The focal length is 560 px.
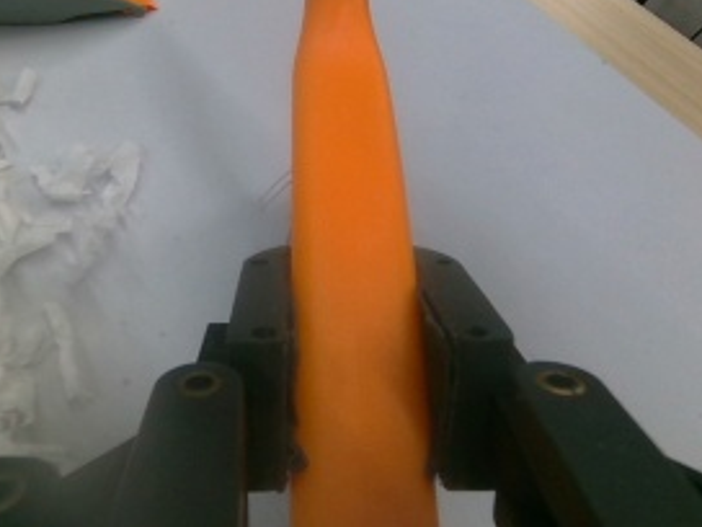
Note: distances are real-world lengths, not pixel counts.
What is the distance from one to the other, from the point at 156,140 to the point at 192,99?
0.03m

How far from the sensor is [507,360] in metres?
0.08

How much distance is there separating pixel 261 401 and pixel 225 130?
0.504 feet

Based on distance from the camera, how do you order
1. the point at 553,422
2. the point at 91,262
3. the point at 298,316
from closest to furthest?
1. the point at 553,422
2. the point at 298,316
3. the point at 91,262

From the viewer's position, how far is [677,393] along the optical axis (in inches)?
7.47

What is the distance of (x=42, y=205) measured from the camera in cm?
17.5

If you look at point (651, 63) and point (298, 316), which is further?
point (651, 63)

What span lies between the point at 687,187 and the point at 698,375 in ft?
0.28

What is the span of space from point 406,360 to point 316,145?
0.04 m

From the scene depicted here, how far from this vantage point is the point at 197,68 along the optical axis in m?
0.22

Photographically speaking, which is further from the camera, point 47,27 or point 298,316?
point 47,27

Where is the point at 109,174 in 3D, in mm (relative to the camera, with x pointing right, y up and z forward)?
(-84, 31, 187)

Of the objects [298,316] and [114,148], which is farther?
[114,148]

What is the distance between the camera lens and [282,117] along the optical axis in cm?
21.8

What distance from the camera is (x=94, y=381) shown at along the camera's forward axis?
0.15 meters

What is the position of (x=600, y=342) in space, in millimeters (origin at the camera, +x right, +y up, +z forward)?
(82, -26, 194)

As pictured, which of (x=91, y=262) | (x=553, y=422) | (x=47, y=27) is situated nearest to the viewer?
(x=553, y=422)

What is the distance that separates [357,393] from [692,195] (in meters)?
0.22

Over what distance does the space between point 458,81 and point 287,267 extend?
179 mm

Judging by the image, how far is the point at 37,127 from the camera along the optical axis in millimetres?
192

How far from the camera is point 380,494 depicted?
7.7 cm

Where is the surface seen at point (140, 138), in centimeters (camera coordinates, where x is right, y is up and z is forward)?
(-7.7, 4.6, 19.9)

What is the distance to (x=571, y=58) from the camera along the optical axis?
10.81 inches
